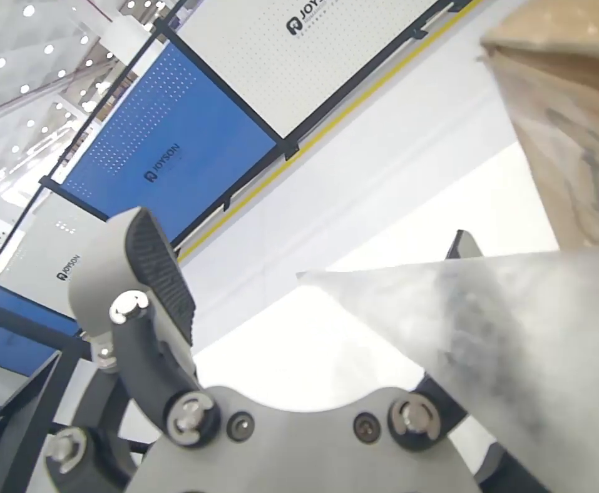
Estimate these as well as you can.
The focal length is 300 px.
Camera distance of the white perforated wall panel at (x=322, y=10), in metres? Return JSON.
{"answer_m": 1.71}

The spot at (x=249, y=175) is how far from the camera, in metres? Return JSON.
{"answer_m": 2.43}

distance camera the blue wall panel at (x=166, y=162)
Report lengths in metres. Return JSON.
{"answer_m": 2.26}

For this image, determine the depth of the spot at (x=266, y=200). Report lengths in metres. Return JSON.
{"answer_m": 2.12}

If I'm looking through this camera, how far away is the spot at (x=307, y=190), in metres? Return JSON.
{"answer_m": 1.81}

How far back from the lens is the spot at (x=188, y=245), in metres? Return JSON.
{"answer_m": 2.71}

